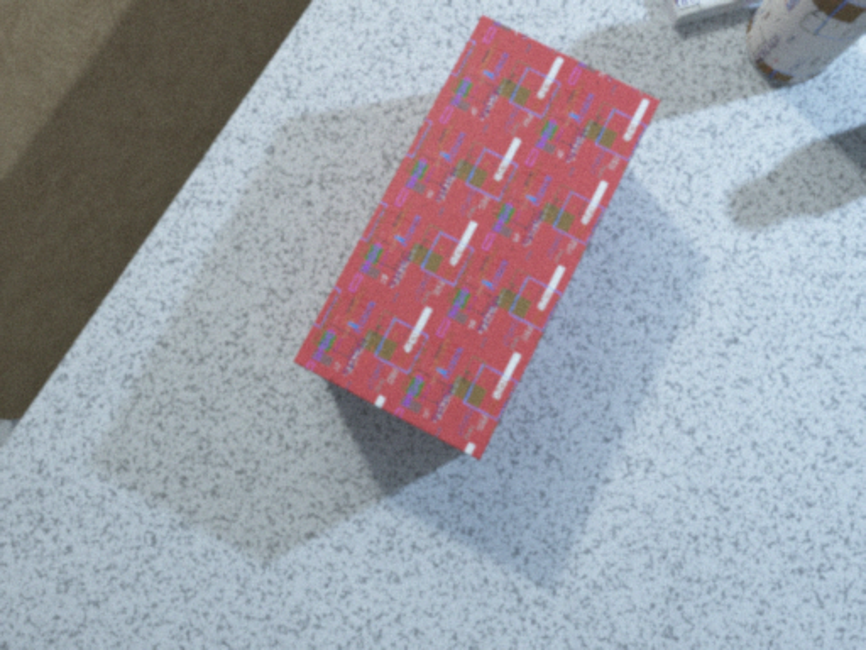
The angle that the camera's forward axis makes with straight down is 7 degrees.
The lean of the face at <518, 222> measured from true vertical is 90 degrees.
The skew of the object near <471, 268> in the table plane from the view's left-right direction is 63 degrees.
